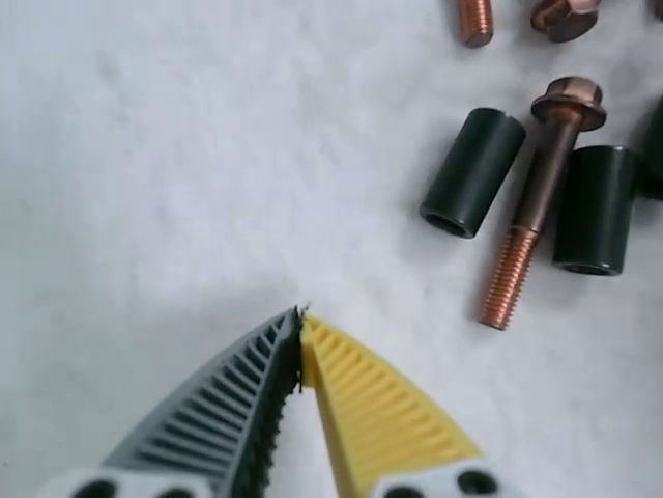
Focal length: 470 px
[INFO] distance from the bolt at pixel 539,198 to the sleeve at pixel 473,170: 21 millimeters
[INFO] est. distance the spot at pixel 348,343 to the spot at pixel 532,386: 62 millimeters
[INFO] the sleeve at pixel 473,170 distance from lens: 133 millimeters
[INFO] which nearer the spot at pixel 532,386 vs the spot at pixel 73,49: the spot at pixel 532,386
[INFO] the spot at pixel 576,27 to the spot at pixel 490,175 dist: 55 millimeters
